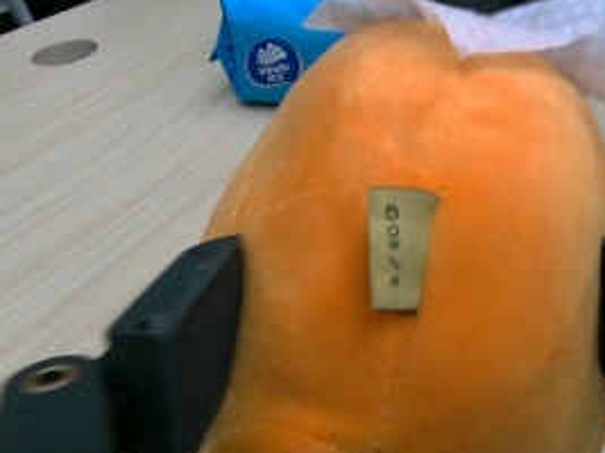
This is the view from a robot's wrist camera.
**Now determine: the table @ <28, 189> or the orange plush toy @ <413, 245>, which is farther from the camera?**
Farther: the table

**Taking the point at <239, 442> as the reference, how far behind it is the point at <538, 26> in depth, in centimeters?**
2.8 cm, approximately.

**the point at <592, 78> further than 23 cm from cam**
no

